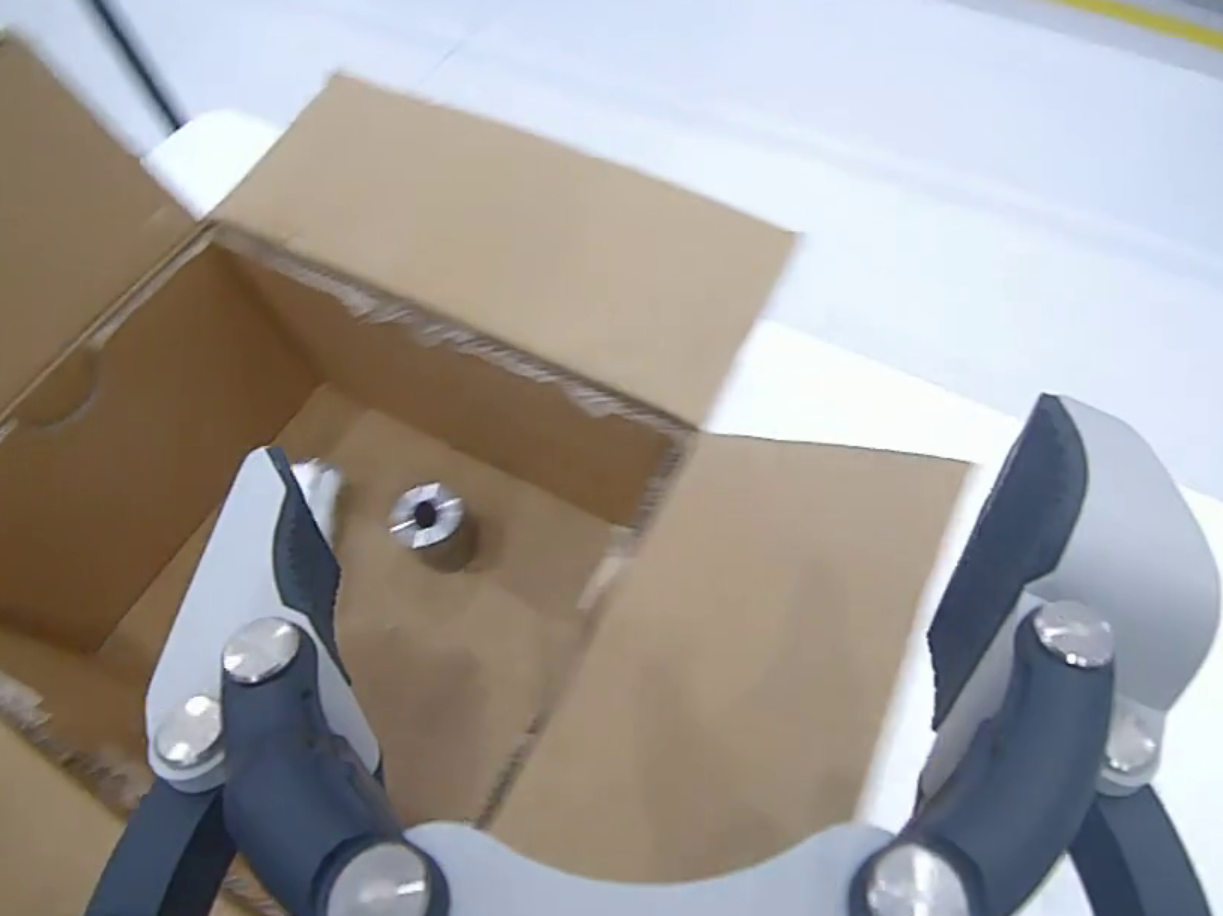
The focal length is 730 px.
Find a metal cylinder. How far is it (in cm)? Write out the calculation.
Pixel: (434, 524)
Opposite edges: (402, 497), (474, 556)
Size in pixels = √((474 − 402)² + (556 − 497)²) = 93 px
True size ≈ 5.5 cm
Distance = focal length × true size / size in pixels = 730 × 5.5 / 93 = 43.2 cm
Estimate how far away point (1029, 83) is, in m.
1.701
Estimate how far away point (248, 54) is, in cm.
164.8
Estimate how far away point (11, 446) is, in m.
0.328
